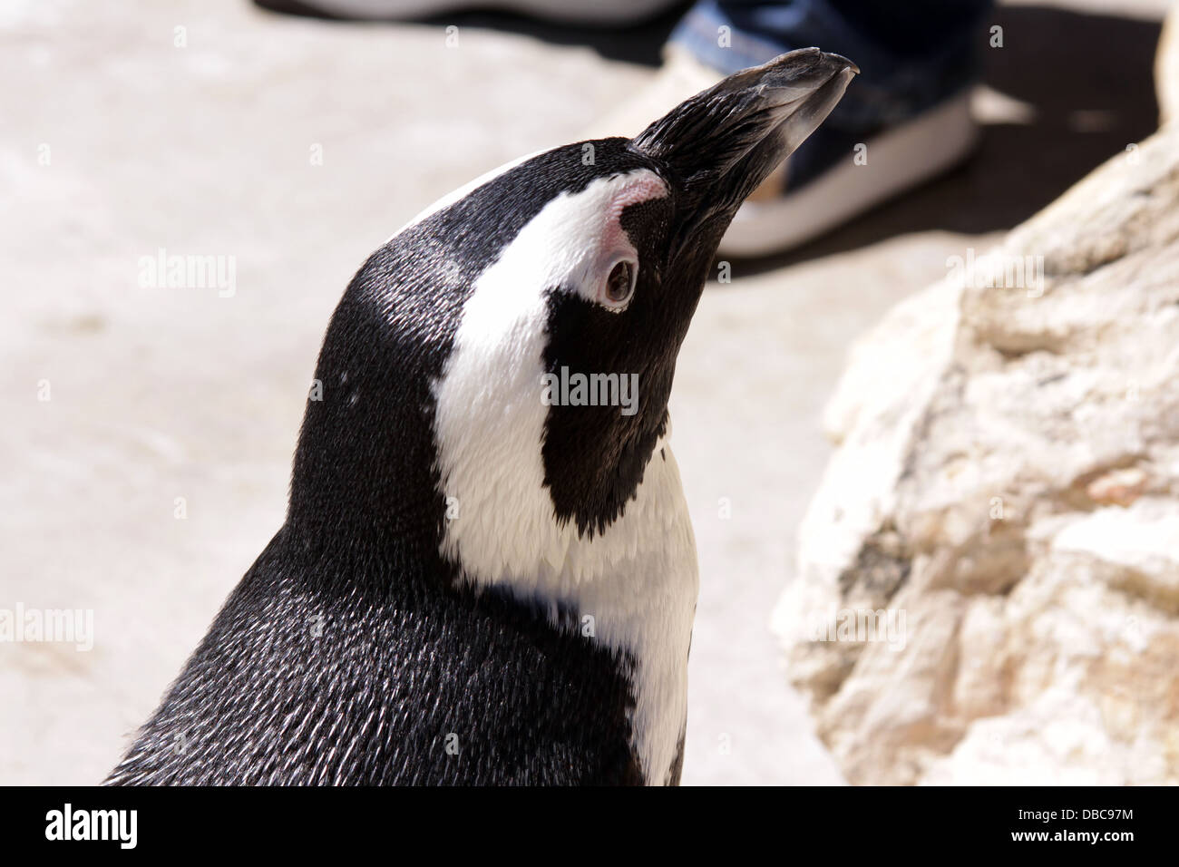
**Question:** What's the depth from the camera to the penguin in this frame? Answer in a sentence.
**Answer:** From the viewpoint of this photo, the penguin is 52.6 centimeters away.

